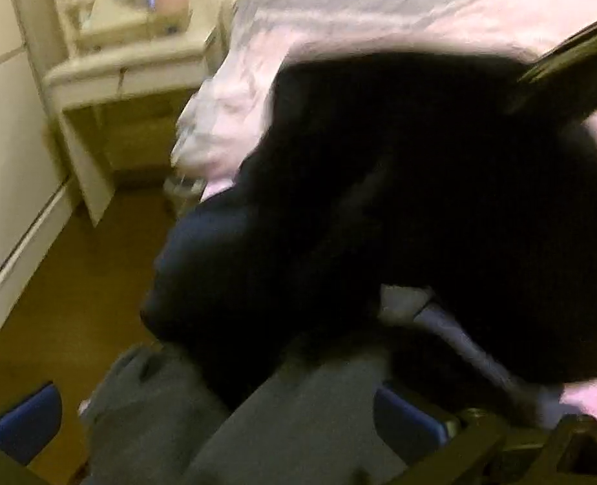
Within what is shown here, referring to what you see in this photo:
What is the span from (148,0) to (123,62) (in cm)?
41.8

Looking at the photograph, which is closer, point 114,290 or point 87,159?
point 114,290

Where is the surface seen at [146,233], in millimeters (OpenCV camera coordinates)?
(-674, -46, 2072)

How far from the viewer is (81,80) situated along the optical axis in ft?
5.982

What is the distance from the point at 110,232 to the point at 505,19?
1845 millimetres

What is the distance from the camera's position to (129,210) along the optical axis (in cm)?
226.3

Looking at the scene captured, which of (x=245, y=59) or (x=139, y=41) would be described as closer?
(x=245, y=59)

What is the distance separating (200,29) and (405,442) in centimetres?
206.4

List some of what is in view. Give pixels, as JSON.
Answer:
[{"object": "grey garment", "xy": [280, 438]}]

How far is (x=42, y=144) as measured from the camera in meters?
2.027

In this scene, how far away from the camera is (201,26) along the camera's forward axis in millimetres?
1942

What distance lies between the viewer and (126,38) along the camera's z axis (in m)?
1.930

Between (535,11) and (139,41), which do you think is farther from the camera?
(139,41)

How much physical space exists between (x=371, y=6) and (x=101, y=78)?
111.6cm

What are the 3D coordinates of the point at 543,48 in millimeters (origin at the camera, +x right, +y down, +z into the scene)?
(694, -540, 1138)

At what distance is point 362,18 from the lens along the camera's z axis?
4.863ft

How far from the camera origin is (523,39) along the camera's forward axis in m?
1.179

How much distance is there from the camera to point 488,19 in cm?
130.8
